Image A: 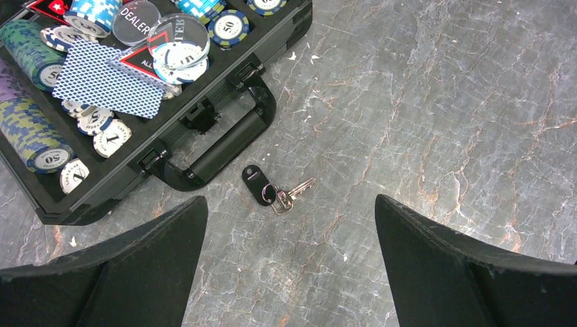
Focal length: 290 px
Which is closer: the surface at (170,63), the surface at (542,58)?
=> The surface at (170,63).
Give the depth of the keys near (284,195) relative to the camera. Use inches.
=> About 12.0 in.
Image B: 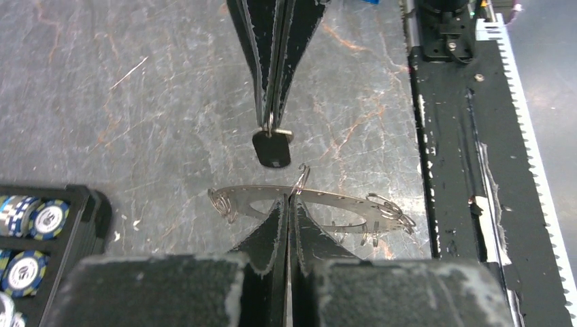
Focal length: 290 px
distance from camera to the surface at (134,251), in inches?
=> About 12.9 in.
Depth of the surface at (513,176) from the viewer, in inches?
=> About 12.9 in.
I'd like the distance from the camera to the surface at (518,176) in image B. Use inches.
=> About 12.9 in.
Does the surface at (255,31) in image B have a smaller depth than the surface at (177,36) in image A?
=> Yes.
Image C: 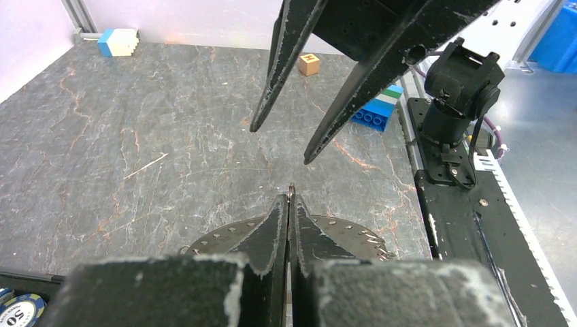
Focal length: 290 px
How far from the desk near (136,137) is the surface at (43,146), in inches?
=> About 5.4 in.
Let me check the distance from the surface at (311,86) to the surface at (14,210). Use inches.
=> About 19.3 in.
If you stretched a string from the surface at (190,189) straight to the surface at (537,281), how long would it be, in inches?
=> About 17.0 in.
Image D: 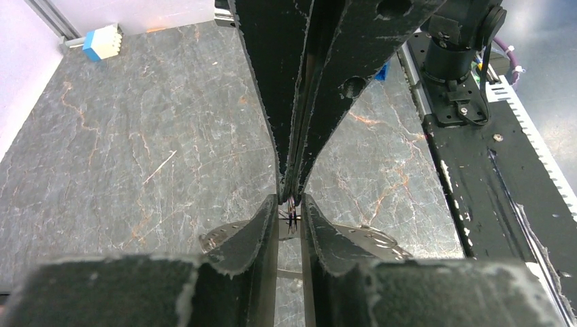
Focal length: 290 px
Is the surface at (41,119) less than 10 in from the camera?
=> No.
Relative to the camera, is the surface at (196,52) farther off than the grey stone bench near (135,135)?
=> Yes.
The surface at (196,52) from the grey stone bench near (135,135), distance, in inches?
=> About 8.4 in.
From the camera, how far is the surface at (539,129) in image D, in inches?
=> About 14.9 in.
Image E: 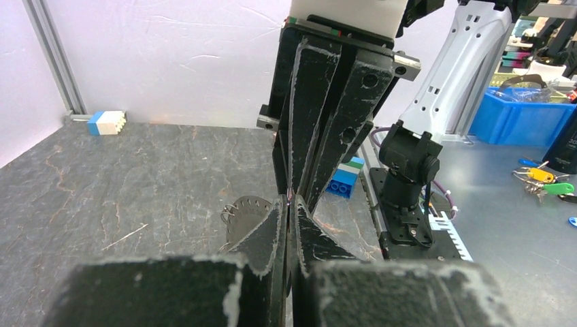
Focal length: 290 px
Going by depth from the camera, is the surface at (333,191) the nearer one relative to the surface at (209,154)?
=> Yes.
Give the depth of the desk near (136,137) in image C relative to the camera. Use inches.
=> About 18.3 in.
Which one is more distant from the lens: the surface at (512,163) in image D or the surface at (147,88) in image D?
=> The surface at (147,88) in image D.
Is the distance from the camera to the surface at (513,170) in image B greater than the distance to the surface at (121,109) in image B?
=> No.
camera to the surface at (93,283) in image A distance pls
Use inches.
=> About 2.6 in.
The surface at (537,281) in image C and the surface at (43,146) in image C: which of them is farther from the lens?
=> The surface at (43,146) in image C.
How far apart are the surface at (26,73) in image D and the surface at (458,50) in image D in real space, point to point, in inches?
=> About 31.2 in.
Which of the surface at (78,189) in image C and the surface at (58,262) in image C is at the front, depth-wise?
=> The surface at (58,262) in image C.
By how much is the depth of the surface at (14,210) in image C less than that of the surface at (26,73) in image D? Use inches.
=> 8.9 in.
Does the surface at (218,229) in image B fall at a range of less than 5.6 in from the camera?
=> No.
